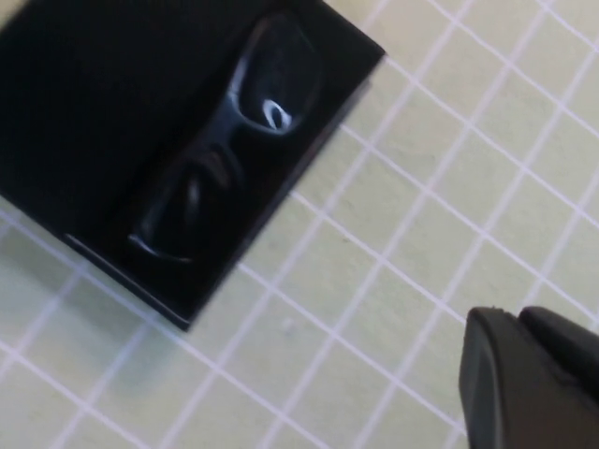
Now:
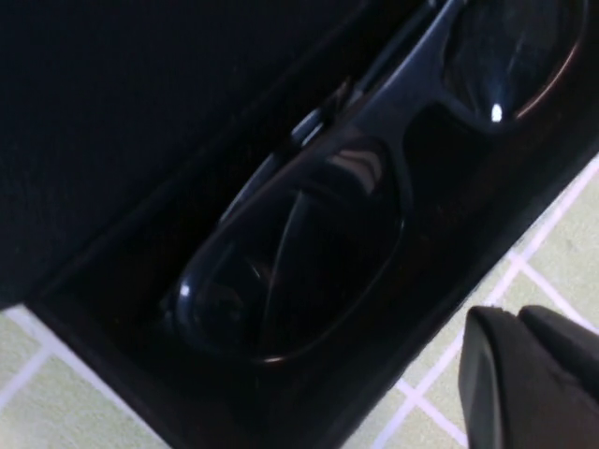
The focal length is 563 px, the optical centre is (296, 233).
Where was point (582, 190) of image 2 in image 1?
[358, 173]
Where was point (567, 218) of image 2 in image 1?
[350, 188]
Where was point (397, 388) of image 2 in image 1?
[262, 284]
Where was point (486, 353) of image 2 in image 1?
on the gripper
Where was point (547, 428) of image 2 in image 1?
on the gripper
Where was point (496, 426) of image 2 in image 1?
on the gripper
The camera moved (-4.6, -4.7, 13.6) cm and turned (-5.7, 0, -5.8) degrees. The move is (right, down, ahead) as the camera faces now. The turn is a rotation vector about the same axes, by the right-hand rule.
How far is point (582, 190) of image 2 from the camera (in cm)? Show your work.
Match in image 1: (358, 173)
Lens distortion: small
With the camera's turn undone = (358, 173) rotated by (5.7, 0, 5.8) degrees = (368, 122)
Shift in x = 368 - 582 = -214 px
Pixels from centre = 368 - 296 = 72 px
Depth = (focal length * move right - pixels from centre * move ahead) / shift = (563 * (-4.6) - 72 * 13.6) / (-214) = (-2589.8 - 979.2) / (-214) = -3569 / (-214) = 16.7 cm
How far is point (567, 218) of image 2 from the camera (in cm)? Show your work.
Match in image 1: (350, 188)
Lens distortion: small
With the camera's turn undone = (350, 188) rotated by (5.7, 0, 5.8) degrees = (358, 137)
Shift in x = 358 - 567 = -209 px
Pixels from centre = 358 - 296 = 62 px
Depth = (focal length * move right - pixels from centre * move ahead) / shift = (563 * (-4.6) - 62 * 13.6) / (-209) = (-2589.8 - 843.2) / (-209) = -3433 / (-209) = 16.4 cm
